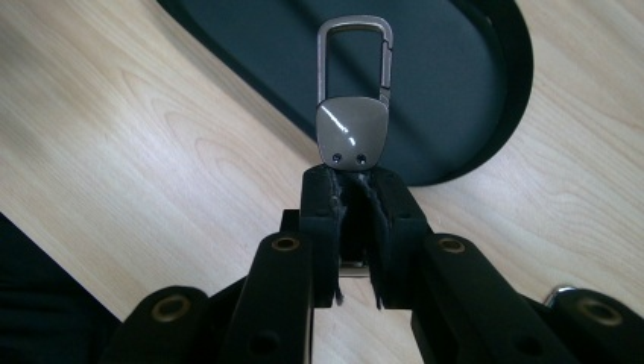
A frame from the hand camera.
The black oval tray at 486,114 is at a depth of 0.24 m.
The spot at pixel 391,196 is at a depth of 0.09 m.
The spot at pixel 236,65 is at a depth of 0.24 m.
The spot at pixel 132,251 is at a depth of 0.24 m.
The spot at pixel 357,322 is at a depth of 0.24 m.
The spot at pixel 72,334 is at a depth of 0.28 m.
